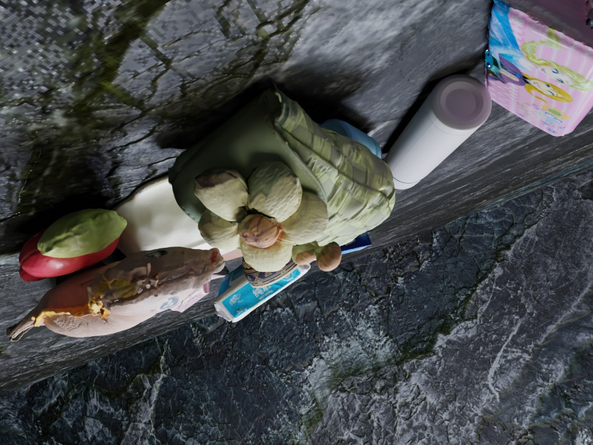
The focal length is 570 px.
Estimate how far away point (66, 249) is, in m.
0.480
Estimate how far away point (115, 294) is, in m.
0.438
